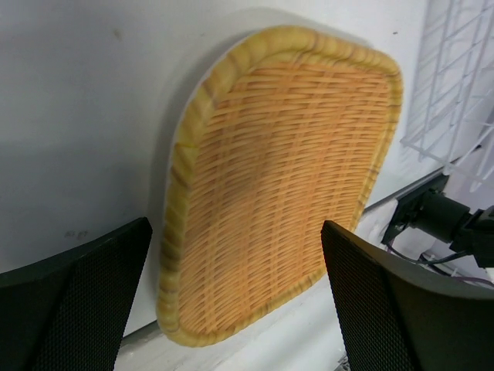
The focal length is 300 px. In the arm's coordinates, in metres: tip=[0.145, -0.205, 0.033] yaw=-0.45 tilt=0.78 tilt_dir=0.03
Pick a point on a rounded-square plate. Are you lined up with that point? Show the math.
Rounded-square plate: pixel (281, 178)
Where the gripper would land if it went straight down: (213, 207)
Offset right in the picture ≈ 0.052 m
Offset up in the picture ≈ 0.000 m
Picture right, in the arm's axes = (cos(yaw), sin(yaw)) = (cos(-0.45), sin(-0.45)) = (0.900, -0.435)
Picture up, in the arm's axes = (-sin(yaw), cos(yaw)) = (0.435, 0.900)
Move = offset right × picture right + offset up × picture up = 0.052 × (0.900, -0.435) + 0.000 × (0.435, 0.900) = (0.047, -0.023) m
New position = tip + move = (0.145, -0.205) + (0.047, -0.023) = (0.192, -0.228) m
Length of the move = √(0.047² + (-0.023)²) = 0.052 m
Lined up (within 0.02 m)? 0.052 ≥ 0.02, so no
